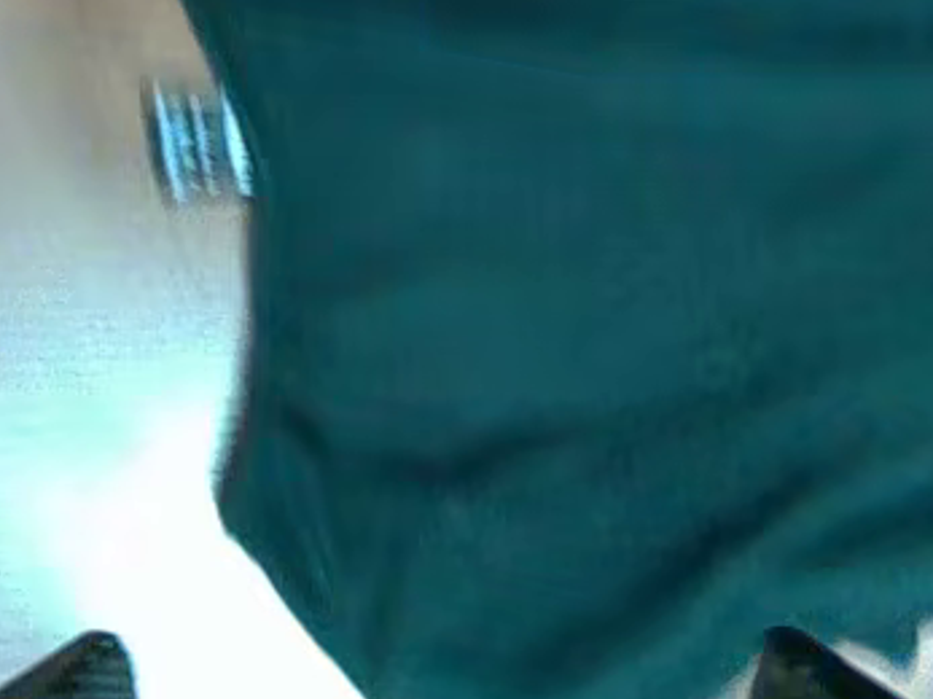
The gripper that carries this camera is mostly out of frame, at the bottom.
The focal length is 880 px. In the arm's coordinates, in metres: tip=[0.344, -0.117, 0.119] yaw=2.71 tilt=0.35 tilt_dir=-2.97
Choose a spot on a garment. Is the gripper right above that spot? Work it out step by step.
Garment: at (770, 213)
Going straight down, the gripper lands at: (273, 368)
Gap right in the picture: about 0.136 m
Gap up in the picture: about 0.036 m
Picture right, in the arm's axes = (cos(yaw), sin(yaw)) = (cos(2.71), sin(2.71)) = (-0.908, 0.418)
Picture up, in the arm's axes = (-sin(yaw), cos(yaw)) = (-0.418, -0.908)
Move = gap right * picture right + gap up * picture up = 0.136 * (-0.908, 0.418) + 0.036 * (-0.418, -0.908) = (-0.139, 0.024) m
Goal = tip + move = (0.344, -0.117) + (-0.139, 0.024) = (0.205, -0.093) m
Distance to move = sqrt((-0.139)^2 + 0.024^2) = 0.141 m
Lined up (within 0.02 m)? 0.141 >= 0.02, so no
